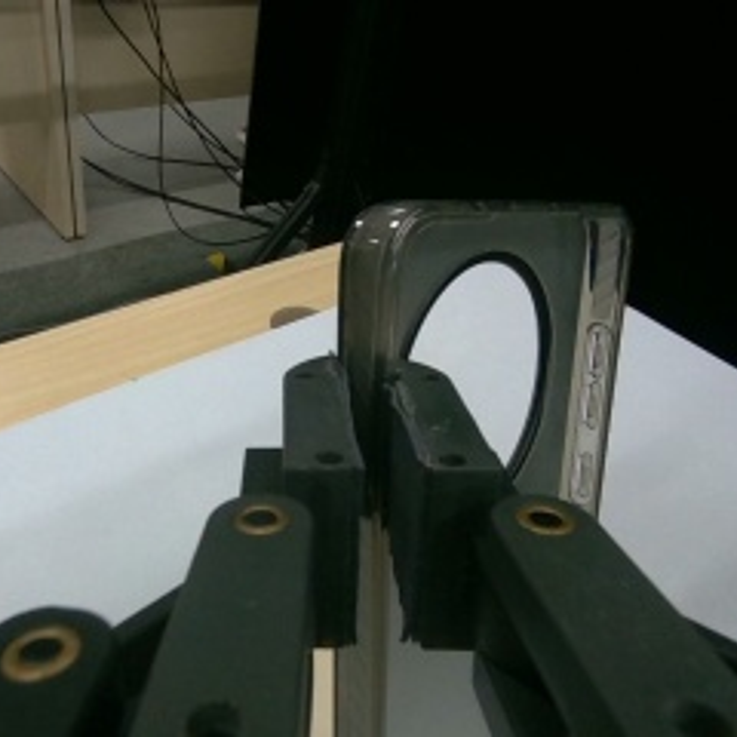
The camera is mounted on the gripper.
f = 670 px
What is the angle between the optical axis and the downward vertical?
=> 51°
